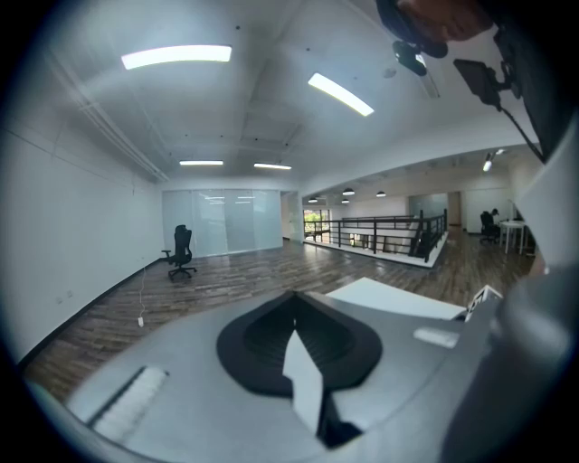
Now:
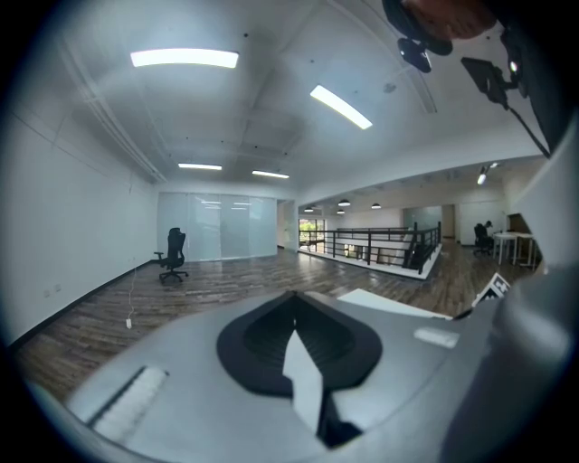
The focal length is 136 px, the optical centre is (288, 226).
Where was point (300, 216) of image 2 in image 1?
[305, 207]
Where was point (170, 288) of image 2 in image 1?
[179, 284]
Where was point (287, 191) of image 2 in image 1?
[290, 182]
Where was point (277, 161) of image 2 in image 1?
[278, 152]
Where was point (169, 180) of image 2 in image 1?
[171, 178]
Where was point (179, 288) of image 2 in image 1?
[188, 283]
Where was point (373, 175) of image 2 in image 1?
[376, 163]
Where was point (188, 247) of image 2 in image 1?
[195, 243]
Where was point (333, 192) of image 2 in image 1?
[336, 181]
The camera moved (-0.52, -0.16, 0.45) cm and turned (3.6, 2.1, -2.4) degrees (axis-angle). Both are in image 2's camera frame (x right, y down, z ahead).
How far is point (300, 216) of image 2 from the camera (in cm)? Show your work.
Same point in image 1: (305, 207)
Lens distortion: small
Corrected for the turn = (305, 207) rotated by (-3.6, -2.1, 2.4) degrees = (300, 216)
Shift in x = 300 − 300 = 0 px, too small to triangulate
Depth by eye ≈ 517.9 cm
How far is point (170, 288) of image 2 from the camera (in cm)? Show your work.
Same point in image 1: (179, 284)
Lens distortion: too large to triangulate
Depth by eye ≈ 179.8 cm
